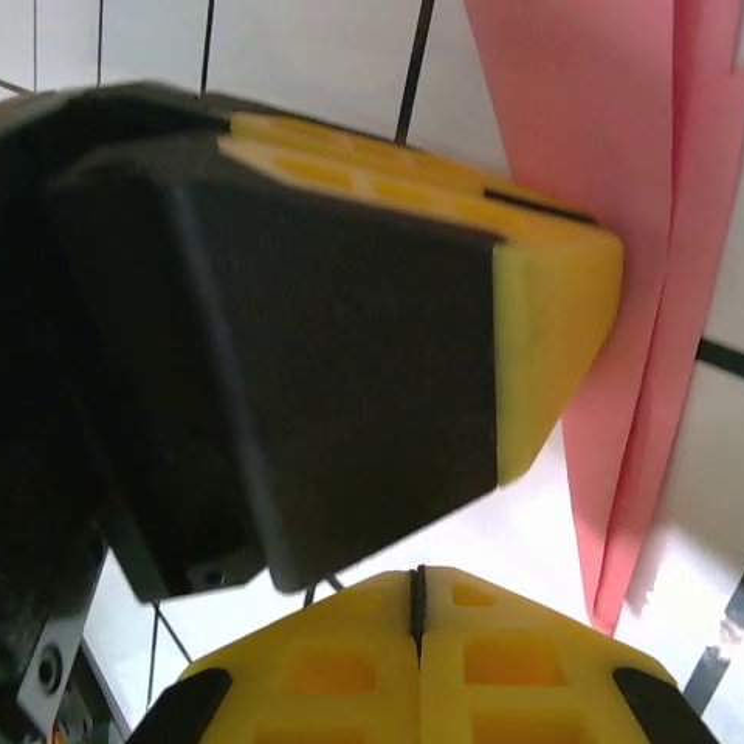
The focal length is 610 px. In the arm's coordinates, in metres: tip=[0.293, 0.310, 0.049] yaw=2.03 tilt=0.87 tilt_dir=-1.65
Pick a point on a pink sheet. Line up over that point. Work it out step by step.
Pink sheet: pixel (586, 76)
Where the gripper would land: (561, 542)
Gap right in the picture ≈ 0.009 m
Gap up in the picture ≈ 0.085 m
Picture right, in the arm's axes = (cos(yaw), sin(yaw)) = (cos(2.03), sin(2.03)) = (-0.443, 0.896)
Picture up, in the arm's axes = (-sin(yaw), cos(yaw)) = (-0.896, -0.443)
Move = gap right * picture right + gap up * picture up = 0.009 * (-0.443, 0.896) + 0.085 * (-0.896, -0.443) = (-0.080, -0.030) m
Target = tip + move = (0.293, 0.310) + (-0.080, -0.030) = (0.213, 0.280) m
Distance to move = sqrt((-0.080)^2 + (-0.030)^2) = 0.085 m
Lined up before moving (within 0.02 m)? 0.085 >= 0.02, so no
